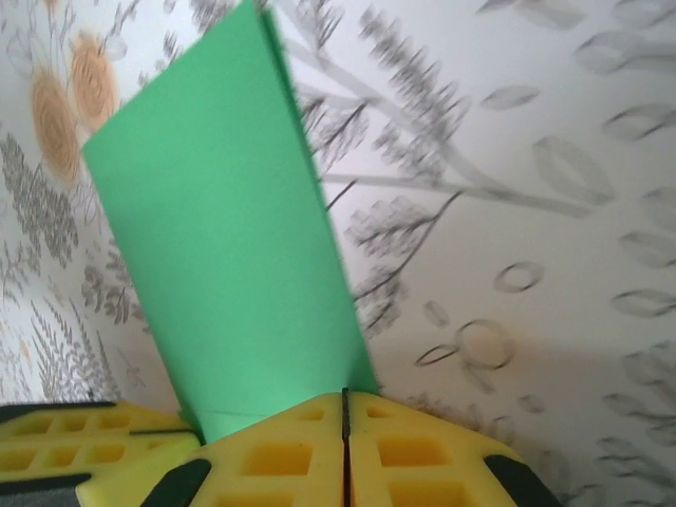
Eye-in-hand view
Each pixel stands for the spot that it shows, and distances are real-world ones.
Euclidean the spot at (x=334, y=201)–the spot at (x=175, y=463): 0.11 metres.
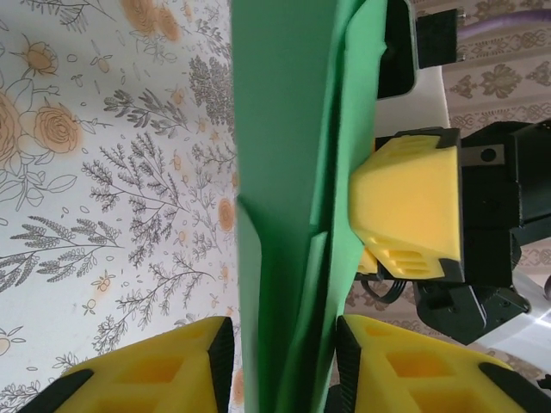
Euclidean the spot at (x=4, y=308)–the spot at (x=167, y=75): 0.22 metres.
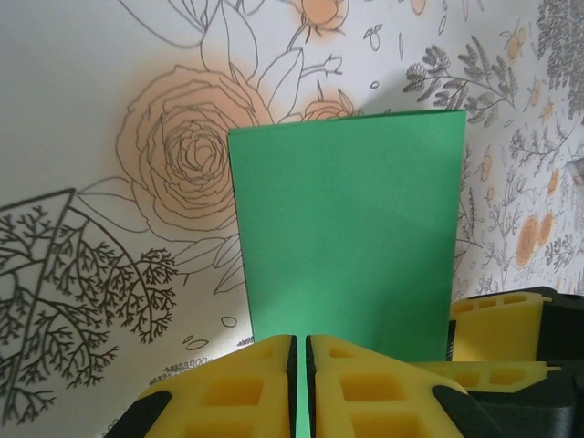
Euclidean the spot at (x=220, y=128)–the spot at (x=536, y=126): 0.22 metres.
